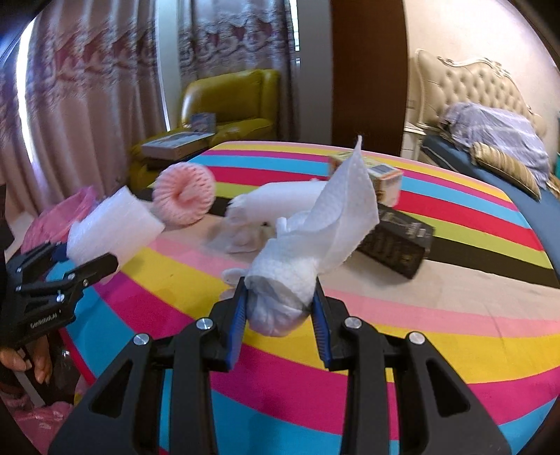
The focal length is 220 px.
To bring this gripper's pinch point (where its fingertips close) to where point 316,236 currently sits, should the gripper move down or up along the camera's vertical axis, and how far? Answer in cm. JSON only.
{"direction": "up", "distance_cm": 3.4}

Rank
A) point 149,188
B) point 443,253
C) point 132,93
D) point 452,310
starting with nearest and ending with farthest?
point 452,310 < point 443,253 < point 149,188 < point 132,93

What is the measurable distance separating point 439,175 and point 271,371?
1.531 ft

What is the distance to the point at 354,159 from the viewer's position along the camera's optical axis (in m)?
0.09

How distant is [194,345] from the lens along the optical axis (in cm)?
6.2

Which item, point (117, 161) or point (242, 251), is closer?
point (242, 251)

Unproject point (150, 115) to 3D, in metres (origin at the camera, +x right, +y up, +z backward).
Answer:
(-1.006, 0.897, -1.292)

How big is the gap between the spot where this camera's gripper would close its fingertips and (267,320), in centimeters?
3.2

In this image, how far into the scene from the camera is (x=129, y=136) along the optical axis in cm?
119.9

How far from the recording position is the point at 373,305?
0.517ft

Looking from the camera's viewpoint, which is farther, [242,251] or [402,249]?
[242,251]

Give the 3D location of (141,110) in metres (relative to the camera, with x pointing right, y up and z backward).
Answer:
(-1.055, 0.918, -1.219)

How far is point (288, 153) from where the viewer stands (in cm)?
45.2

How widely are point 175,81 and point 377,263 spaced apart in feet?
6.86

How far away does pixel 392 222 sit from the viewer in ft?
0.58

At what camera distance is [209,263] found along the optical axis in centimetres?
20.7

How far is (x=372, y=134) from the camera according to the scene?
0.66m

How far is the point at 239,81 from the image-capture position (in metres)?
1.29

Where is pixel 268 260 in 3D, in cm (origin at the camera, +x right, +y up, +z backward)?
(-0.5, -1.5, -10.4)

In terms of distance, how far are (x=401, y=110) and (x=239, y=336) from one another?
80.9 cm

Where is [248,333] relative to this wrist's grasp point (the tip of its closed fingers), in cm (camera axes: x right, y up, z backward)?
(-2.4, -4.0, -1.9)

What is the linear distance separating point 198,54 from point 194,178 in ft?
6.69

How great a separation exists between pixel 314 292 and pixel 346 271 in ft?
0.32

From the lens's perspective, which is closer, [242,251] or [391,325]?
[391,325]

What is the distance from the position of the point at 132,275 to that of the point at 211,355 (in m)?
0.19

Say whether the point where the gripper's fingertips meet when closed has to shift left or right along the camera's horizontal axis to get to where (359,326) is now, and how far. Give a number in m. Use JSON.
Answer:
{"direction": "right", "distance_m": 0.029}

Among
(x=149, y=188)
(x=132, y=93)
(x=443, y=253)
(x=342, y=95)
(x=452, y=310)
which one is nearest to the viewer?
(x=452, y=310)
